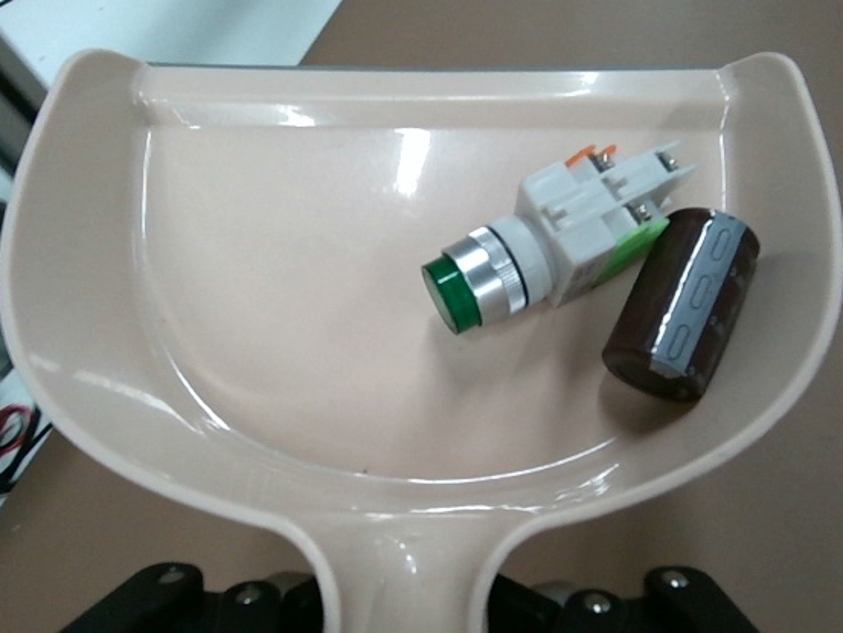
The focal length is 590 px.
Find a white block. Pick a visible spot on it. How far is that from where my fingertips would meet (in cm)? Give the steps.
Where the fingertips would meet: pixel (423, 568), depth ~ 16.4 cm
White block: pixel (570, 240), depth ~ 17.8 cm
Ahead = object depth - fingertip depth = 17.8 - 16.4 = 1.4 cm
Right of the fingertips ~ 4.4 cm
Down from the fingertips ~ -9.4 cm
Straight-line distance = sqrt(ahead**2 + right**2 + down**2) = sqrt(1.4**2 + 4.4**2 + (-9.4)**2) = 10.5 cm
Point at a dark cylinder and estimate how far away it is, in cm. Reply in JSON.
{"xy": [683, 302], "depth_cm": 17.0}
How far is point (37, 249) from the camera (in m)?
0.159
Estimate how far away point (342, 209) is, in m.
0.205
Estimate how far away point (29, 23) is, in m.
0.703
